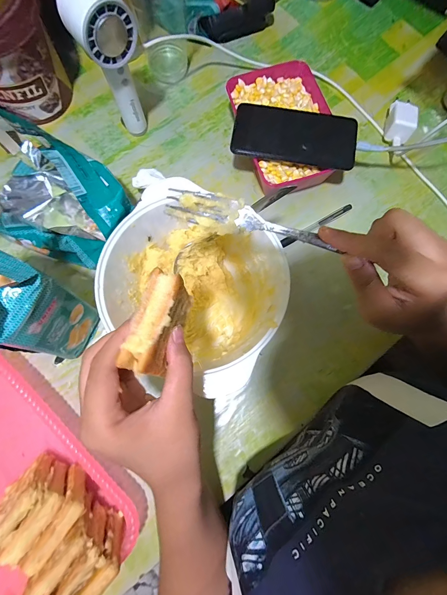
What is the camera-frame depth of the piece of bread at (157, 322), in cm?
18.8
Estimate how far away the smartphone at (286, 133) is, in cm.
35.3
